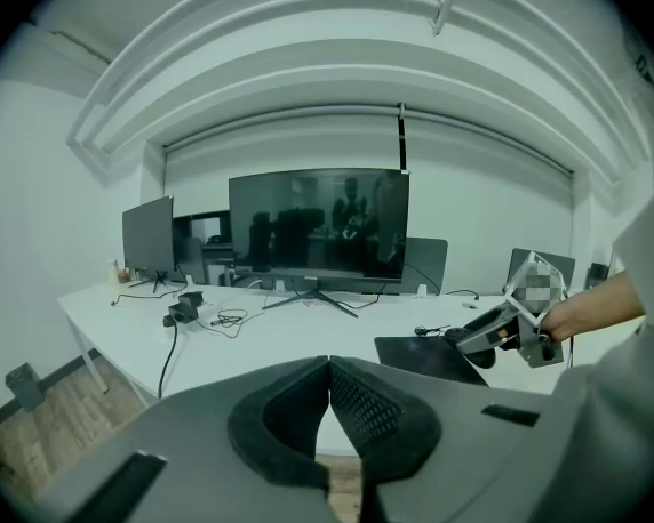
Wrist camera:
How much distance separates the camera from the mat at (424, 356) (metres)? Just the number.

0.335

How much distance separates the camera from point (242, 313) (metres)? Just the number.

0.549

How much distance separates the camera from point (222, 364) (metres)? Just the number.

0.308

